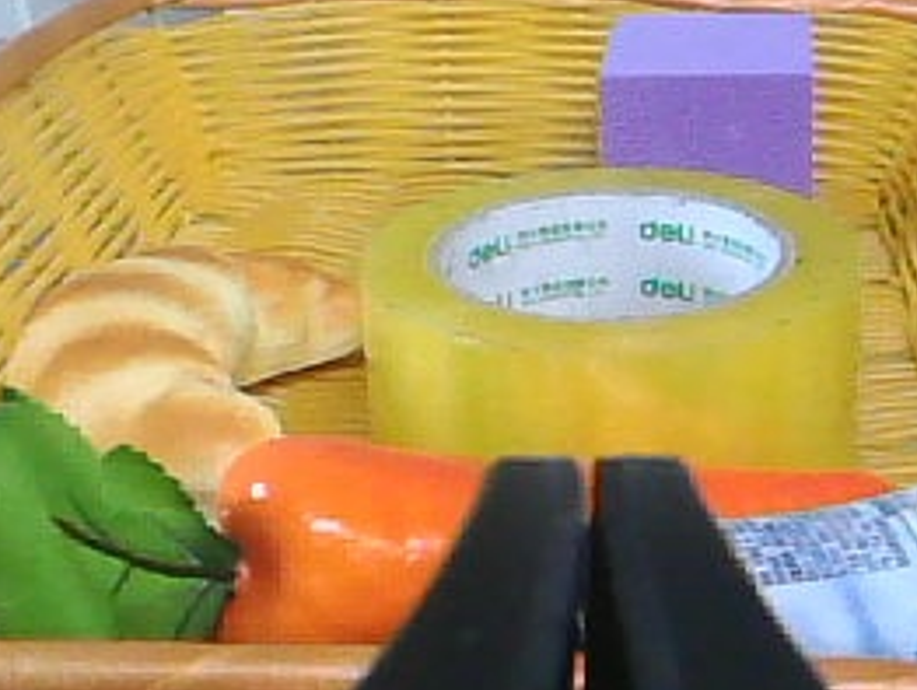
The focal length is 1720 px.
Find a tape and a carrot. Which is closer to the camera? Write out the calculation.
Tape: at (582, 264), depth ≈ 42.1 cm
Carrot: at (341, 527), depth ≈ 27.2 cm
Comparison: 27.2 < 42.1
Closer to the camera: carrot
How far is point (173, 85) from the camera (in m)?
0.541
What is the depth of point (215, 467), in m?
0.344
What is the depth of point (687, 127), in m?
0.474
